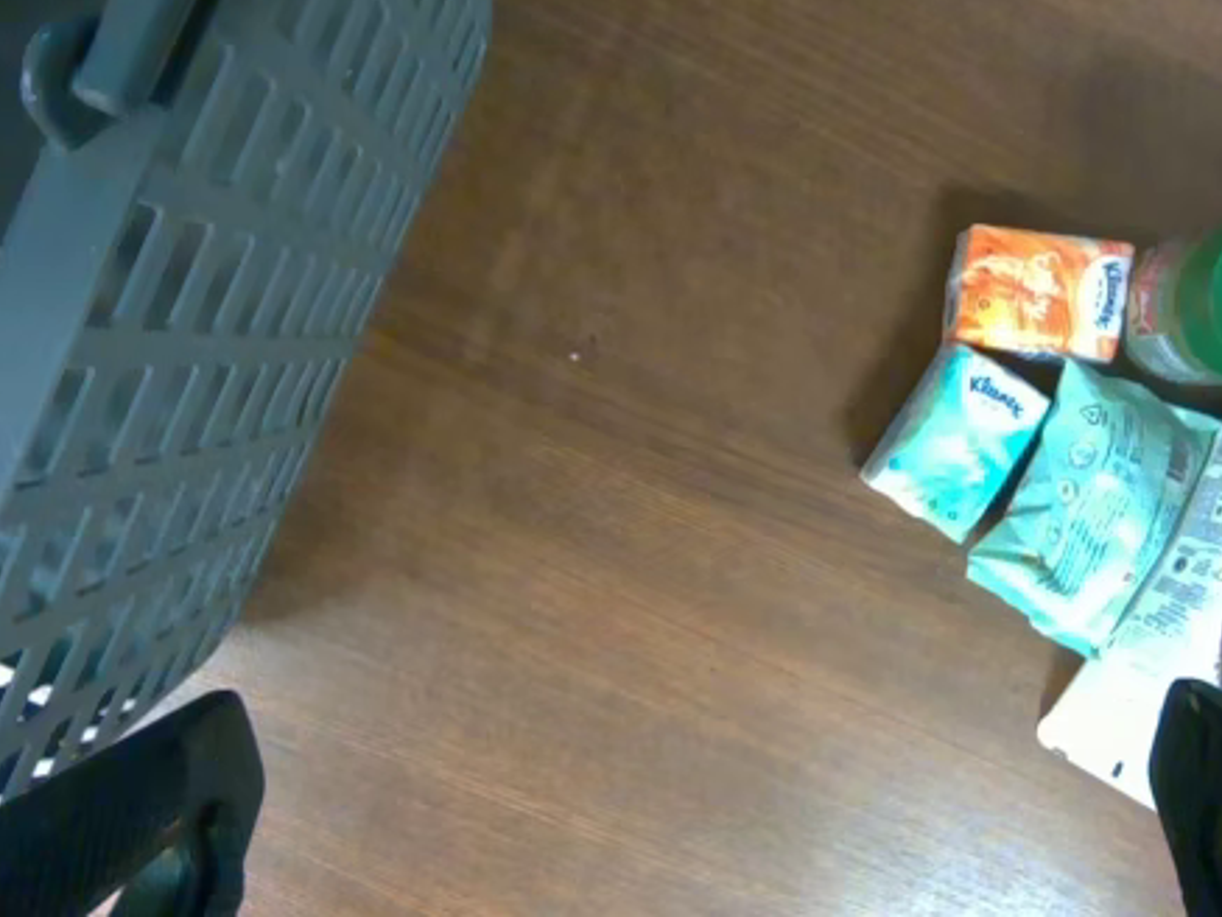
For a two-finger grasp, how wide is the crinkled packet at (963,431) (m)?
0.052 m
distance from camera to the crinkled packet at (963,431) (m)?
0.390 m
